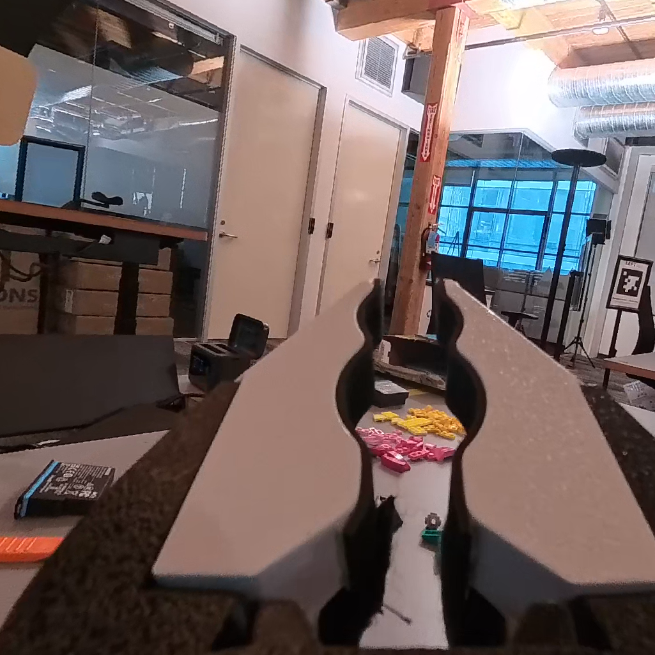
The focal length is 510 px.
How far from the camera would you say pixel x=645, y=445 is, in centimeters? It's 7.5 centimeters away.
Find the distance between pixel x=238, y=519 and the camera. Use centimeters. I'd estimate 7.3 centimeters.
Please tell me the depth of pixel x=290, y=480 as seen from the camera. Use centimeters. Around 7.7 centimeters.
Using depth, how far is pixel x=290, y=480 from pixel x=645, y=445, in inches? It's about 2.2 inches.
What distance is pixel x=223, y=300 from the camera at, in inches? It's 182.9 inches away.
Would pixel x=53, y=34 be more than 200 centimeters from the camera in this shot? yes
